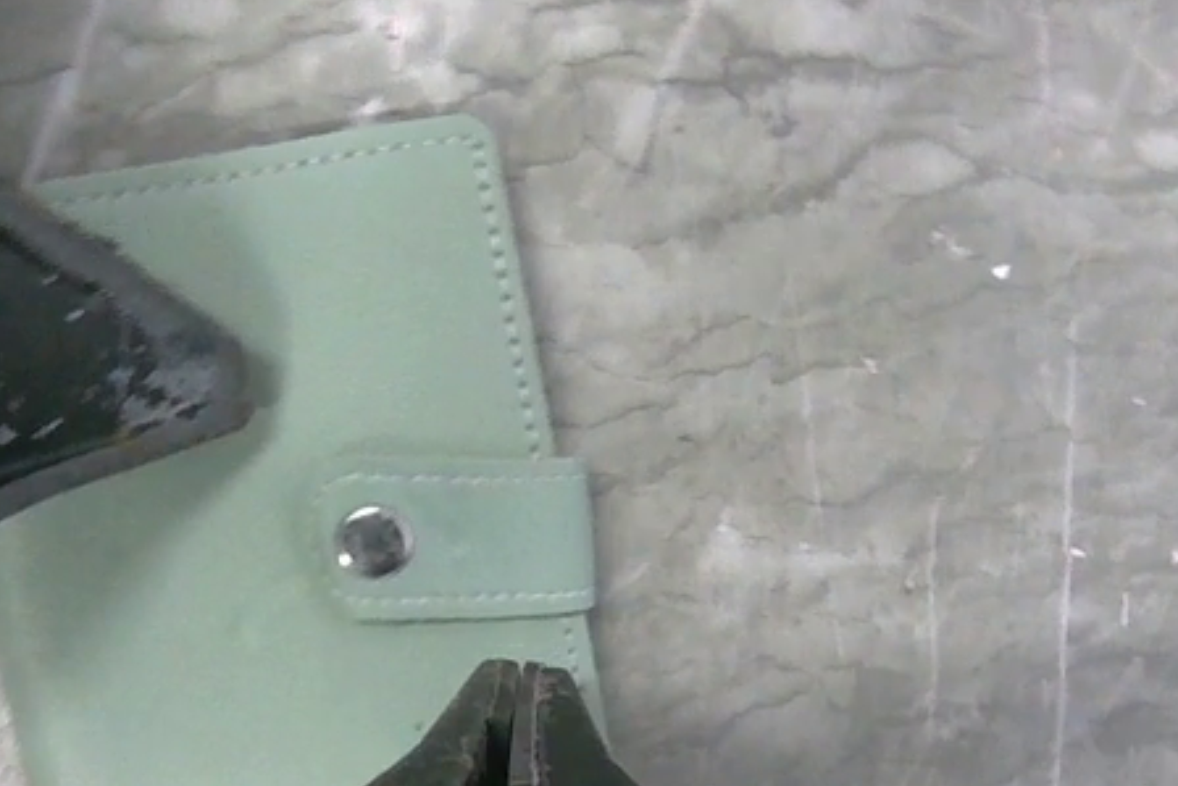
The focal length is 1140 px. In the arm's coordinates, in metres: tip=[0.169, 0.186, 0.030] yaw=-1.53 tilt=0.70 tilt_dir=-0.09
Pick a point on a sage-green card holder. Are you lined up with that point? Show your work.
Sage-green card holder: at (256, 600)
Spot straight below the gripper: (514, 656)
Error right in the image ≈ -0.037 m
Error up in the image ≈ 0.010 m
Image right, in the arm's axes = (cos(yaw), sin(yaw)) = (cos(-1.53), sin(-1.53)) = (0.041, -0.999)
Image up, in the arm's axes = (-sin(yaw), cos(yaw)) = (0.999, 0.041)
Move = error right × image right + error up × image up = -0.037 × (0.041, -0.999) + 0.010 × (0.999, 0.041) = (0.008, 0.037) m
Target = tip + move = (0.169, 0.186) + (0.008, 0.037) = (0.177, 0.223) m
Length of the move = √(0.008² + 0.037²) = 0.038 m
Lined up (within 0.02 m)? 0.038 ≥ 0.02, so no
